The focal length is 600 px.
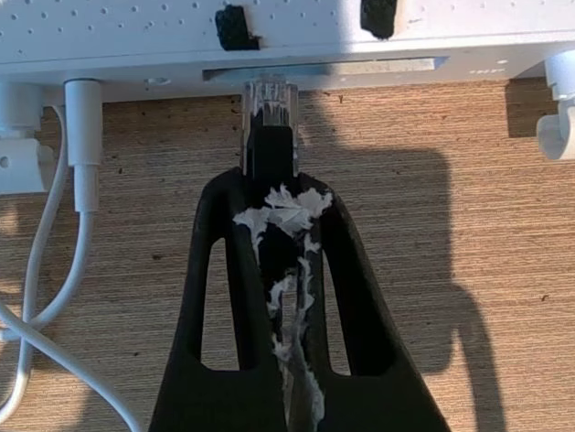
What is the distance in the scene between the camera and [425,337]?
0.160m

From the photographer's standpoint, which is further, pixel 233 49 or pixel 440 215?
pixel 440 215

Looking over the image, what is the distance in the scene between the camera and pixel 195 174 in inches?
6.06

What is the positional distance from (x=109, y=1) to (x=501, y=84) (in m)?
0.103

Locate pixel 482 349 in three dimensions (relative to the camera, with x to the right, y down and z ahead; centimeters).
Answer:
(5.0, 3.5, 16.2)

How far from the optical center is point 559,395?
164 millimetres

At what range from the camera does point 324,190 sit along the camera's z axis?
118 millimetres

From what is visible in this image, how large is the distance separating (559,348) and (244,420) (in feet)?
0.381

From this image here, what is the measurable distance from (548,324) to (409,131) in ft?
0.204

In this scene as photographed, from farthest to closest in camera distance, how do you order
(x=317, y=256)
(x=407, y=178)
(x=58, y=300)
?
(x=407, y=178) > (x=58, y=300) > (x=317, y=256)

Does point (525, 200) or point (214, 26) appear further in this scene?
point (525, 200)

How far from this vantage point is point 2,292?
0.148 m

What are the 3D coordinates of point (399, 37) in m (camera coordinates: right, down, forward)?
(0.022, -0.036, 0.125)

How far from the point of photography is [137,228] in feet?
0.499

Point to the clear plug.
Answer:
(270, 110)

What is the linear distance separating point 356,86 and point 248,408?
10.0cm

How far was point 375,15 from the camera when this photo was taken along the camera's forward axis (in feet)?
0.403

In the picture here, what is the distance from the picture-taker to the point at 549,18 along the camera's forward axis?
0.129 metres
